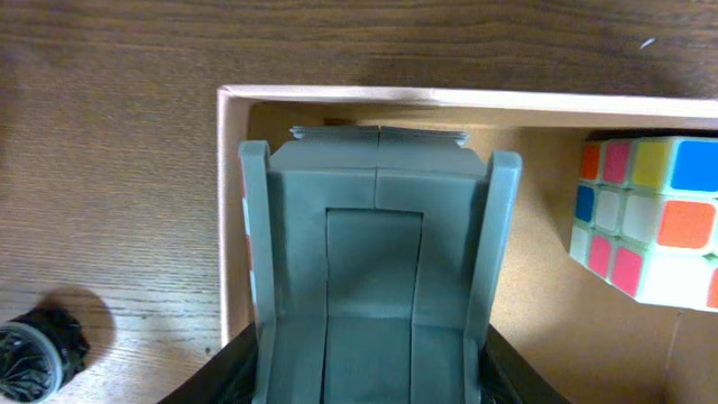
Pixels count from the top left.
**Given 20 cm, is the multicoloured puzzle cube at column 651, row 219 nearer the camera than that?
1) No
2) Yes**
2

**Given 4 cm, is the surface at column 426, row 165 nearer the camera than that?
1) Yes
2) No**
2

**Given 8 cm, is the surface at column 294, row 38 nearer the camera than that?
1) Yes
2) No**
2

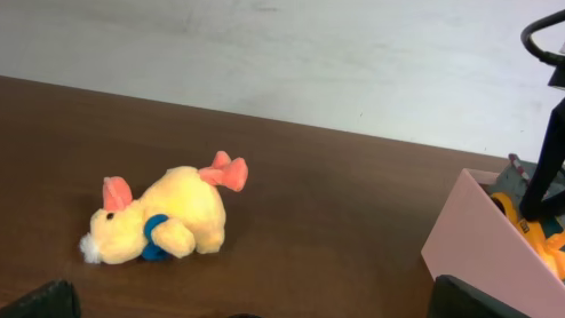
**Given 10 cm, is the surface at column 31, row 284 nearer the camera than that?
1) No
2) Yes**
1

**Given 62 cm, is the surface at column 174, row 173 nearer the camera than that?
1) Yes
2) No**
1

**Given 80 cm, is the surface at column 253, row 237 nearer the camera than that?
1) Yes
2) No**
1

